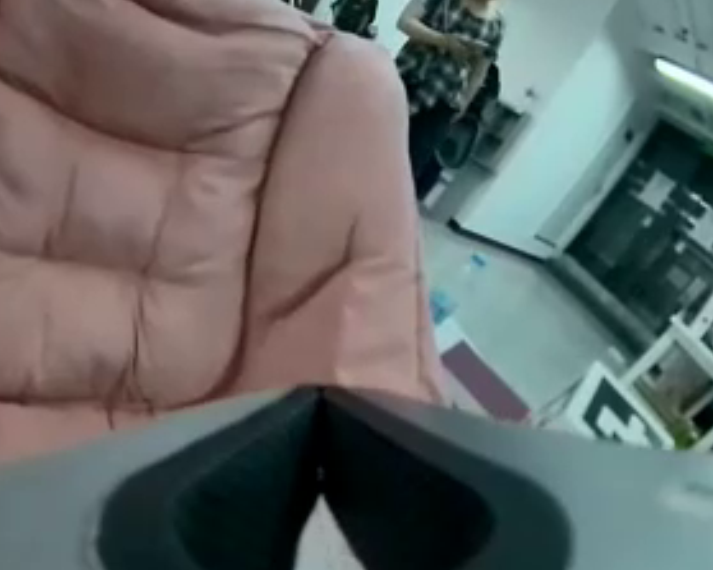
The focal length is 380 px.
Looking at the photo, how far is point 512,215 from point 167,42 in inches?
161.96

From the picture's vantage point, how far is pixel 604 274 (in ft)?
15.40

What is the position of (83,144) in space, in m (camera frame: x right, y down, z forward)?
(-0.266, -0.128, 0.302)

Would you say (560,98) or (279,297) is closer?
(279,297)

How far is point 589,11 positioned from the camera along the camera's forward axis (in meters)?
2.73

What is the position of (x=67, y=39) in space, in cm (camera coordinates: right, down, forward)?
(-25.6, -21.1, 24.0)

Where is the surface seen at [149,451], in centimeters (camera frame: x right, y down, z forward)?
(-4.3, 3.8, 7.6)

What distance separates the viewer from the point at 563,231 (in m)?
4.80

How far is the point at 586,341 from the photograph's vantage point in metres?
3.75

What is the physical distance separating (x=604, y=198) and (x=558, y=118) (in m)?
2.00

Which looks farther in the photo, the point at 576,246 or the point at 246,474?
the point at 576,246

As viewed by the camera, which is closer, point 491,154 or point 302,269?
point 302,269

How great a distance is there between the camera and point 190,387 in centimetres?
41.1

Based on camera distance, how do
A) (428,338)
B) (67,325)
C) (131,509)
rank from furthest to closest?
1. (428,338)
2. (67,325)
3. (131,509)

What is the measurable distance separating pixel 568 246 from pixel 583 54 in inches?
107.07

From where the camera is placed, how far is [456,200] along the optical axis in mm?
3653

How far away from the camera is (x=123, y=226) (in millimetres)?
349

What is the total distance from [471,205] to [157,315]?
3.53 m

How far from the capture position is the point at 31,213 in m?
0.28

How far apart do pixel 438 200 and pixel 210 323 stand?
3.55 m

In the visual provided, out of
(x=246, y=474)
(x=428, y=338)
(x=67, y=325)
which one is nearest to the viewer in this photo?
(x=246, y=474)

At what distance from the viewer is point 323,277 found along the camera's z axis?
434 millimetres

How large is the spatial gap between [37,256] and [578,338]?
424.2cm
